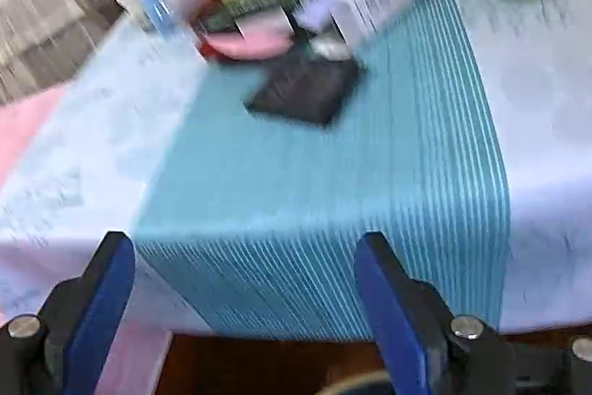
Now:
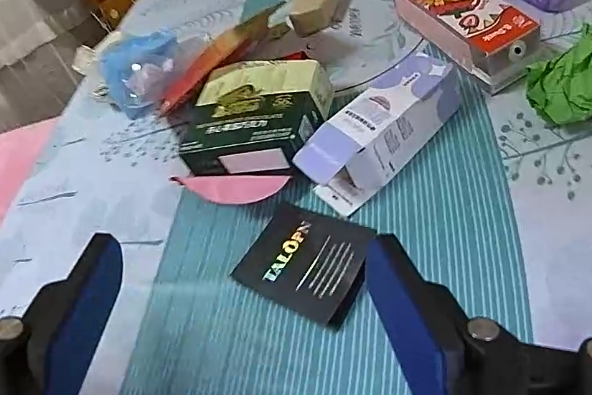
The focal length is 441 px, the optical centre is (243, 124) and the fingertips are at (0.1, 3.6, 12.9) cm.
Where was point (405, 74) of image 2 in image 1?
out of view
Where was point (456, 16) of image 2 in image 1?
out of view
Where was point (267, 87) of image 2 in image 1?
out of view
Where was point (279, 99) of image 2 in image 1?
out of view
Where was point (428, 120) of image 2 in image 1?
out of view
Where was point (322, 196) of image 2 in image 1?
[317, 47]
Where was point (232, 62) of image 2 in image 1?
out of view
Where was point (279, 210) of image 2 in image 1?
[284, 60]
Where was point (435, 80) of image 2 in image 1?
out of view
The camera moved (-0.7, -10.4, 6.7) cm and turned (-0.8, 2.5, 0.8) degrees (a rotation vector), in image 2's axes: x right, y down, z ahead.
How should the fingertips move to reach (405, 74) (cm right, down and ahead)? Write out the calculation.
Match in image 1: out of view, so can't triangulate
Depth ≈ 26.4 cm
Right of the camera ≈ 10.2 cm
Down from the camera ≈ -3.1 cm
Offset = (right, down, depth) - fingertips = (10.2, -3.1, 26.4) - (0.1, 3.6, 12.9) = (10.1, -6.7, 13.5) cm
Between the fingers? no
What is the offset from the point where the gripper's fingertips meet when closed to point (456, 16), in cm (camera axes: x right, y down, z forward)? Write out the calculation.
Match in image 1: out of view, so can't triangulate
Depth ≈ 27.5 cm
Right of the camera ≈ 14.8 cm
Down from the camera ≈ -7.5 cm
Offset = (right, down, depth) - fingertips = (14.8, -7.5, 27.5) - (0.1, 3.6, 12.9) = (14.7, -11.1, 14.6) cm
Between the fingers? no
